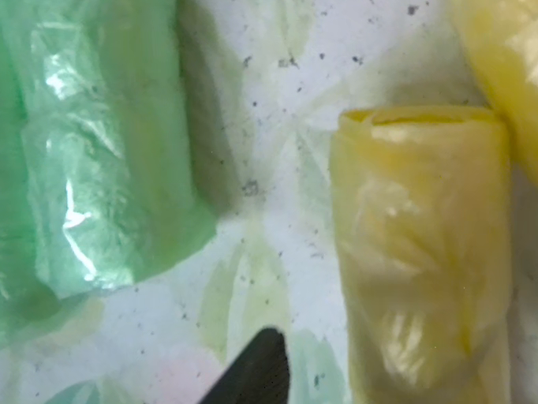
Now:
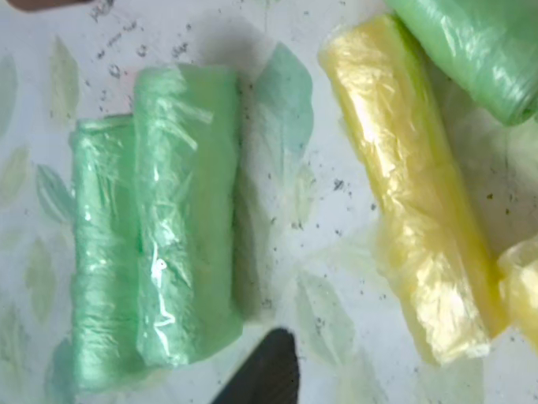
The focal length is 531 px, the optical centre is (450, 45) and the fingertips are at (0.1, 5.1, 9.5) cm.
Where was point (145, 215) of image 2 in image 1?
[24, 53]
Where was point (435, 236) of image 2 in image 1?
out of view
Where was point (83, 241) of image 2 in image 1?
out of view
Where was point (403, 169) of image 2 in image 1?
out of view
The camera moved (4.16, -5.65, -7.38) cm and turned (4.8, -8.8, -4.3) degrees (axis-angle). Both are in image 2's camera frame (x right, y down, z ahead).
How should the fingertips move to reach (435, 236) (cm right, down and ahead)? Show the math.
Match in image 1: out of view, so can't triangulate
Estimated depth ≈ 16.4 cm
Right of the camera ≈ -0.5 cm
Down from the camera ≈ 5.5 cm
From the fingertips = (right, down, depth) - fingertips = (-0.5, 5.5, 16.4) - (0.1, 5.1, 9.5) = (-0.6, 0.4, 6.9) cm
Between the fingers? no
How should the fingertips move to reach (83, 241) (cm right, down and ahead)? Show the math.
Match in image 1: out of view, so can't triangulate
Estimated depth ≈ 22.0 cm
Right of the camera ≈ -15.2 cm
Down from the camera ≈ 7.6 cm
From the fingertips = (right, down, depth) - fingertips = (-15.2, 7.6, 22.0) - (0.1, 5.1, 9.5) = (-15.3, 2.5, 12.5) cm
Between the fingers? no
